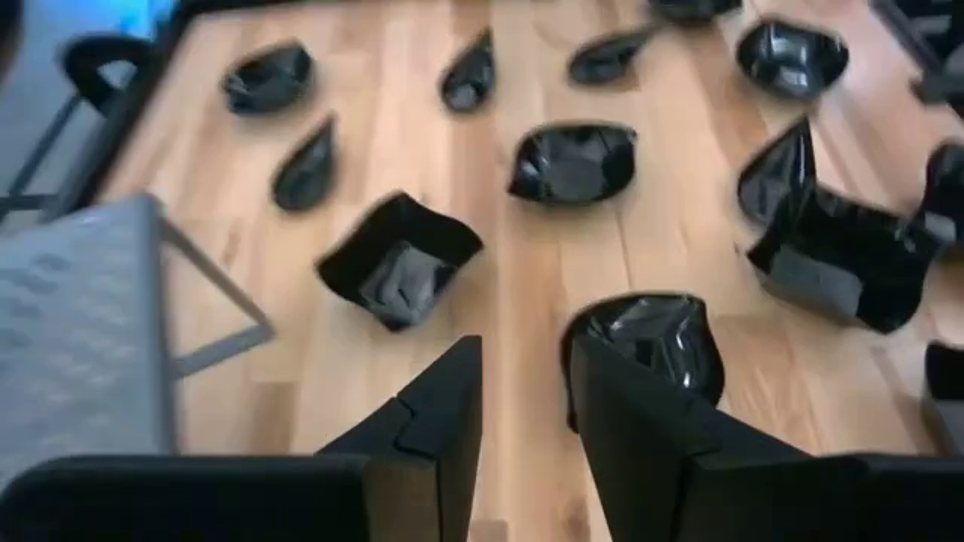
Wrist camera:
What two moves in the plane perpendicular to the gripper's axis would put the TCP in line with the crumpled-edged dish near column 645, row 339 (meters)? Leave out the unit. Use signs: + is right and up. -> [0.079, -0.072]
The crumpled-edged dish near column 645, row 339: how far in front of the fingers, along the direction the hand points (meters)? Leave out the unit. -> 0.149
